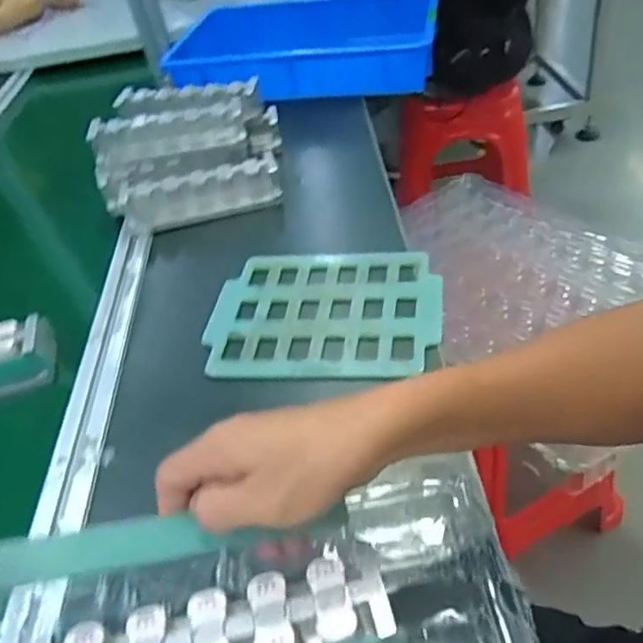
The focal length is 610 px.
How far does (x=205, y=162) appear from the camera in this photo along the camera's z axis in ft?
2.666

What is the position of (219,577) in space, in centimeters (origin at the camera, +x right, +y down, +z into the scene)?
(-6.7, 16.7, 39.6)

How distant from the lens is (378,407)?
324 millimetres

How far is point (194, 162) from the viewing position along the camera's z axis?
2.658 ft

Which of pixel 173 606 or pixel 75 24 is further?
pixel 75 24

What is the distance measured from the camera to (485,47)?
4.486ft

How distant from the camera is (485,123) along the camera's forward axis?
1.616m

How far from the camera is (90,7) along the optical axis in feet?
5.221

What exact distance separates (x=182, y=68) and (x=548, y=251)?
2.147 ft

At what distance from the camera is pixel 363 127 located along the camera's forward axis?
1.069 metres

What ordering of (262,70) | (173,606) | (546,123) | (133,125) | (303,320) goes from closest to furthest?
(173,606) < (303,320) < (133,125) < (262,70) < (546,123)

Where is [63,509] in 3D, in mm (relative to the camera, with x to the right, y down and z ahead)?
(-201, 147, 484)

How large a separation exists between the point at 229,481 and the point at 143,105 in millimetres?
683

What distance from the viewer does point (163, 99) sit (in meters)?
0.871

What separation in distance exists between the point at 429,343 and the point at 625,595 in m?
0.808

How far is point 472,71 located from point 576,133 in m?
1.110

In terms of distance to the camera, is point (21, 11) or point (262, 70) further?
point (21, 11)

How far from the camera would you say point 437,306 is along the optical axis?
59.3 cm

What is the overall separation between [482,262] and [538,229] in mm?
116

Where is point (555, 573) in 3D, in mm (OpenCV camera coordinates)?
(422, 454, 1061)

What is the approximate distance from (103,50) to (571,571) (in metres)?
1.389

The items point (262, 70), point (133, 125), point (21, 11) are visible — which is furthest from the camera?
point (21, 11)

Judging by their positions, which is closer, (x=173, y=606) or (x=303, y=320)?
(x=173, y=606)
